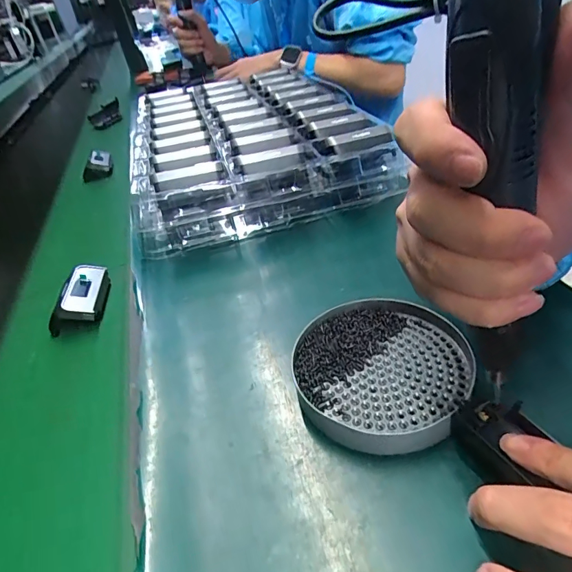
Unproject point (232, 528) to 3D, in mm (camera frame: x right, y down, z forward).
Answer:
(-28, 126, 217)

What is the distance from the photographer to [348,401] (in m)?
0.260

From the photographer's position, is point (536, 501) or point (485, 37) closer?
point (485, 37)

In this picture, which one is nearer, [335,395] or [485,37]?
[485,37]

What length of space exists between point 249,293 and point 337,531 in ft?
0.722

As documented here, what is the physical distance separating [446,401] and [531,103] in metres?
0.167

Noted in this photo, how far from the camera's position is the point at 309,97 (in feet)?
1.937

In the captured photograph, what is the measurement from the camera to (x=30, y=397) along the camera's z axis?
12.91 inches

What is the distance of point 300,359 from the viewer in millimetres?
285

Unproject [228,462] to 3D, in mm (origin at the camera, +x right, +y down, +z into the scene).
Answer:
(-34, 105, 248)

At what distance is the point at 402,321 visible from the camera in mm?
309

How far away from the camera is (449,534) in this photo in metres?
0.204

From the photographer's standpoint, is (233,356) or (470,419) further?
(233,356)

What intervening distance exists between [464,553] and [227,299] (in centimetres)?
26.1

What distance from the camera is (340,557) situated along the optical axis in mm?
202

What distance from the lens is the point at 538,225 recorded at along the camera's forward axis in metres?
0.170

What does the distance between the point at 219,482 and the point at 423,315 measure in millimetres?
180

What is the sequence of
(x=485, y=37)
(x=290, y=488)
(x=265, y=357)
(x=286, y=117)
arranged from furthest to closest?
(x=286, y=117), (x=265, y=357), (x=290, y=488), (x=485, y=37)

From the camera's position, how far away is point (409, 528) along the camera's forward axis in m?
0.209

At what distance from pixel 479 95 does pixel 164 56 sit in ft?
8.763

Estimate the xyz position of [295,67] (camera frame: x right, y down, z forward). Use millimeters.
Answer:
(19, -449, 855)

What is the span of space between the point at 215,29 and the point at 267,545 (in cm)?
178.1

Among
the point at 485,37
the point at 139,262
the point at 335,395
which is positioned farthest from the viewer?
the point at 139,262
